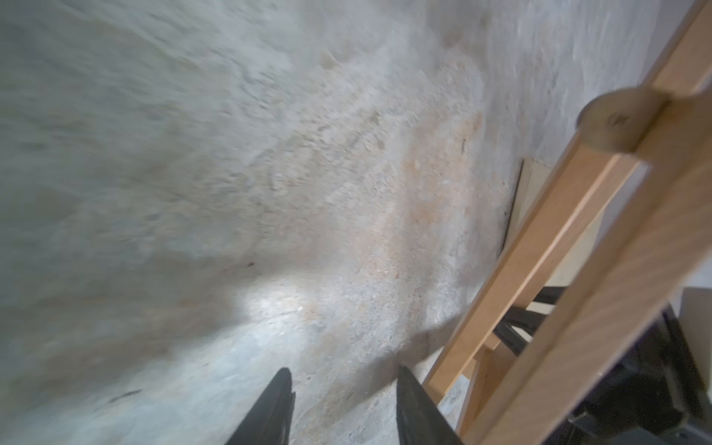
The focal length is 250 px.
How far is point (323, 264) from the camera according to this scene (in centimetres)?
12.9

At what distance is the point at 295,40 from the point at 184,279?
0.316 ft

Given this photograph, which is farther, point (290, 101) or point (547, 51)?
point (547, 51)

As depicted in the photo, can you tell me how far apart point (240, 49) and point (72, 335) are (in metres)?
0.103

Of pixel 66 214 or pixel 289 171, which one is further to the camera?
pixel 289 171

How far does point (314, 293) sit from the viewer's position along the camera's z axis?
0.129 meters

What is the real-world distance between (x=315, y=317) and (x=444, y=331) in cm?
14.2

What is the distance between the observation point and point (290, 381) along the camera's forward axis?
0.283 ft

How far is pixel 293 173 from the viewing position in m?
0.109

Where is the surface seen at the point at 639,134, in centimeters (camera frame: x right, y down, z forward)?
(9.0, -2.8, 7.7)

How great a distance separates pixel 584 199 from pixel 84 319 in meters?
0.180

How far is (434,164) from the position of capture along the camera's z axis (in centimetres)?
16.5

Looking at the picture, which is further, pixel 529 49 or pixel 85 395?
pixel 529 49

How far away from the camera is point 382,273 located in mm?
158

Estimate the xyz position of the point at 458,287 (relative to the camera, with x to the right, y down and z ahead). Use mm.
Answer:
(99, 47, 221)

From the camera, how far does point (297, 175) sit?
110 mm

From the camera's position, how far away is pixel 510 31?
0.183 metres
